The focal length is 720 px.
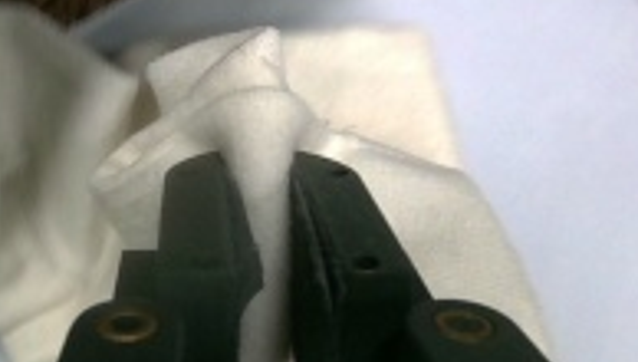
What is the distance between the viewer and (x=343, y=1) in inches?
6.50

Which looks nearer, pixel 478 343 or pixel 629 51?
pixel 478 343

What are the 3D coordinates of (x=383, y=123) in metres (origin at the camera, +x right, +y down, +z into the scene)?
(0.013, -0.012, 0.153)

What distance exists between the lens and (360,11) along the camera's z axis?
0.166 meters

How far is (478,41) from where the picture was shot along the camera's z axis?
0.571ft

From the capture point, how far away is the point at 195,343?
7.4 cm

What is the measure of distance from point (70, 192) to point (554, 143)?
0.112m

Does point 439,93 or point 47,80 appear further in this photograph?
point 439,93

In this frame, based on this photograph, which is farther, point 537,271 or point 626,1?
point 626,1

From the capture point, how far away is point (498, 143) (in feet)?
0.552

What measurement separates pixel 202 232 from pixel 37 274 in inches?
2.10

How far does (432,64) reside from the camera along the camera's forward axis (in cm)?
16.6

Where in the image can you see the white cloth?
(346, 123)

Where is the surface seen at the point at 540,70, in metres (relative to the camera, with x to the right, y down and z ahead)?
(0.050, -0.026, 0.177)

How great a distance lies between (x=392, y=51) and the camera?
163 millimetres

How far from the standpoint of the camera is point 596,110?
179mm

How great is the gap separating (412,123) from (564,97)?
43 millimetres

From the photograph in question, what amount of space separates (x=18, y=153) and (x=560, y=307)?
116 millimetres
